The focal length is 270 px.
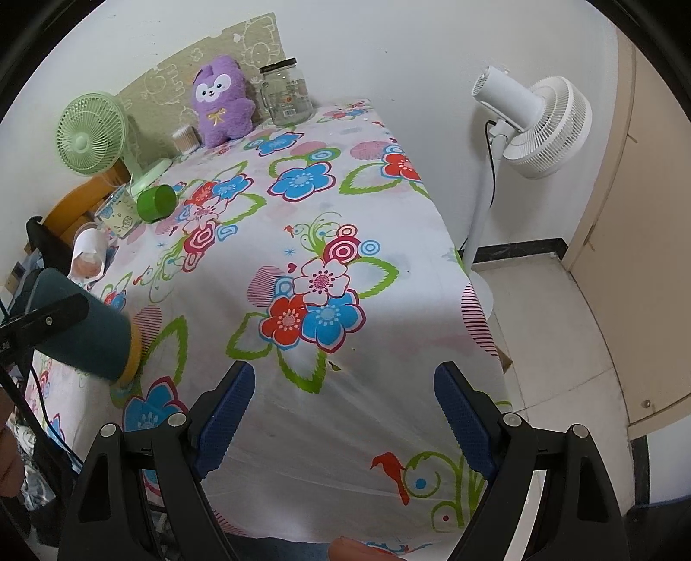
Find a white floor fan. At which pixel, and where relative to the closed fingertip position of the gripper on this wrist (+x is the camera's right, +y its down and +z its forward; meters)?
(536,124), offset (0.406, -0.394, 0.233)

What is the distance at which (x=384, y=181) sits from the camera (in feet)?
0.84

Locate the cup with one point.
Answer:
(81, 337)

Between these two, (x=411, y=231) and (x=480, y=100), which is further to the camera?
(x=480, y=100)

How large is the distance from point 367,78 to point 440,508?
734 millimetres

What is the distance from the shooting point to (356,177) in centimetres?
26.9

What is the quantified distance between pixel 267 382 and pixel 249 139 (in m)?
0.49

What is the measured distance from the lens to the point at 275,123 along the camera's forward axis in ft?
1.48

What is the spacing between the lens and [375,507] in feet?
0.33

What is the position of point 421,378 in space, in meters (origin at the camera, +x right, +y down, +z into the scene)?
(0.043, 0.047, 0.137)

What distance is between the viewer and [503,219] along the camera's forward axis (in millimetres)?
864

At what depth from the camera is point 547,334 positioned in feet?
2.62

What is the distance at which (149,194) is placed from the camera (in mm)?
293

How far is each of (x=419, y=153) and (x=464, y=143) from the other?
0.464ft

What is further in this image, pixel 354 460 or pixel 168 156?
pixel 168 156

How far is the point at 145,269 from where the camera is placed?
0.26 metres

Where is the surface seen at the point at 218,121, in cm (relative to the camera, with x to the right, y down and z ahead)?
(-27.1, -37.6, 44.0)

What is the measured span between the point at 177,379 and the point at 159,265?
159 mm

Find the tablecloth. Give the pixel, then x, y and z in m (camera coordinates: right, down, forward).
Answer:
(302,241), at (-0.035, -0.045, 0.221)

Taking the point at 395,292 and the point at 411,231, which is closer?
the point at 395,292
